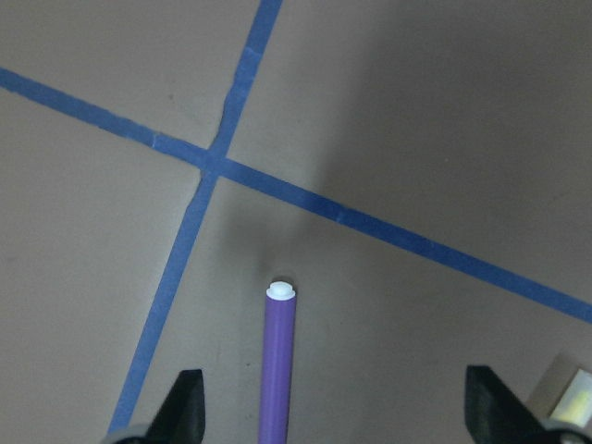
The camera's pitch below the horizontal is 79 degrees.
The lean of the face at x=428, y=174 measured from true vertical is 90 degrees.
